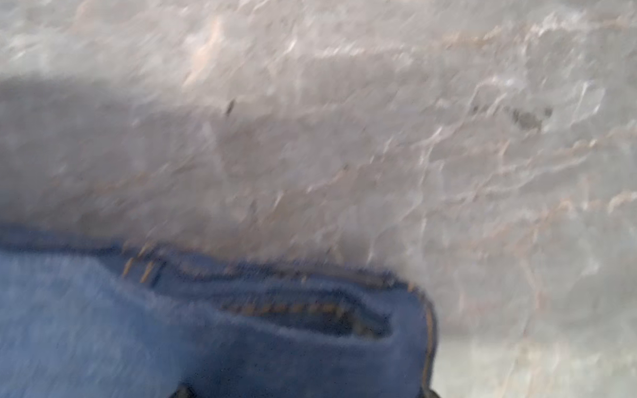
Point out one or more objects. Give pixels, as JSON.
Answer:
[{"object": "denim", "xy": [9, 342]}]

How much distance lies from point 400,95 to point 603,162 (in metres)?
0.075

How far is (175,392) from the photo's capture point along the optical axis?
84 mm

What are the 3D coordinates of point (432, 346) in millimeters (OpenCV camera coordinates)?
(41, 50, 130)

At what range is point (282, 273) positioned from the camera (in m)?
0.130

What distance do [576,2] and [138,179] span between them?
16.9cm

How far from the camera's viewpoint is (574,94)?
132mm

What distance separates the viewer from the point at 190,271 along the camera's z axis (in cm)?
12.8

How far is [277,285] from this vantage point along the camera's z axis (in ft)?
0.415

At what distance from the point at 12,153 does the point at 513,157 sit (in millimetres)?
189

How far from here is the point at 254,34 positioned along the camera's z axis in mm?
132

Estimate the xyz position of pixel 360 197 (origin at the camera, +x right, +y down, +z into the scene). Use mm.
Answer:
(15, 0, 133)

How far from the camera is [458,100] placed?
13.2 cm

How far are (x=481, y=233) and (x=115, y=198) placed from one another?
138mm

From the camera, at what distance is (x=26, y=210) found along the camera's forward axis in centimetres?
13.3
